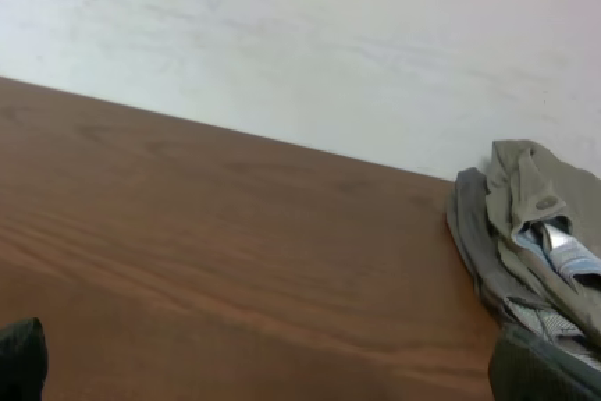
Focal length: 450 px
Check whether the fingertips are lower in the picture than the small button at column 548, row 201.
yes
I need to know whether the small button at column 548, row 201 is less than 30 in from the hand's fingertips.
yes
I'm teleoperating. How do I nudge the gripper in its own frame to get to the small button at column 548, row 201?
9.3 in to the right, 3.7 in down and 10.8 in forward
